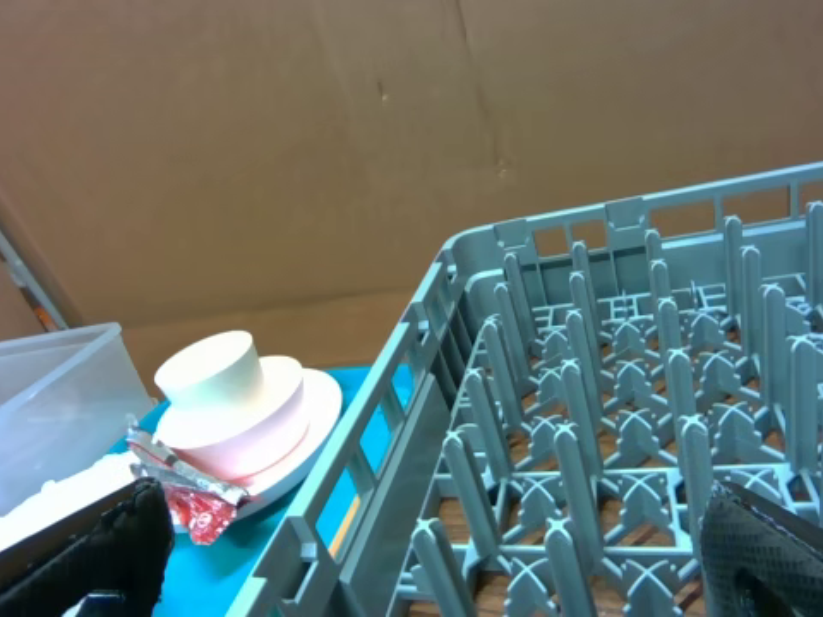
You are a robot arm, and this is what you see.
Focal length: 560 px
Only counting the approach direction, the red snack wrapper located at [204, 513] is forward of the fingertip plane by 7 in.
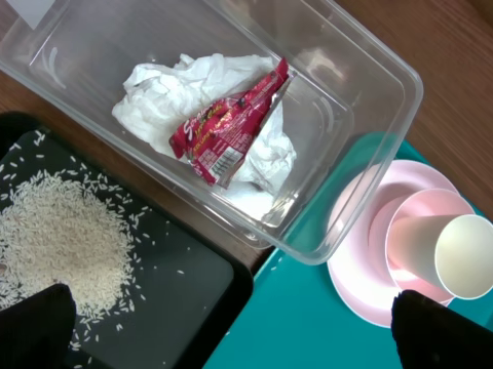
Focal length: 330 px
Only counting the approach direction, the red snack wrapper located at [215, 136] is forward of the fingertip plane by 9 in.
